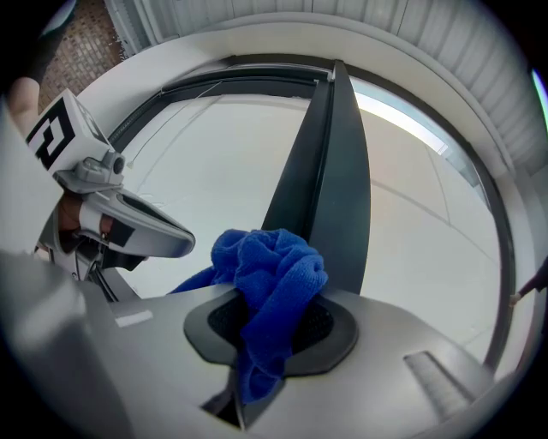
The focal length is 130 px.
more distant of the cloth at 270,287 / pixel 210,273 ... Pixel 210,273.
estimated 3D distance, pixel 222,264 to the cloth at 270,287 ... 1.7 inches.
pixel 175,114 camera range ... 15.7 inches.
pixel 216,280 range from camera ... 3.8 inches.
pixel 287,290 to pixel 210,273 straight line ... 2.8 inches.
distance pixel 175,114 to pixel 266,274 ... 28.8 inches.
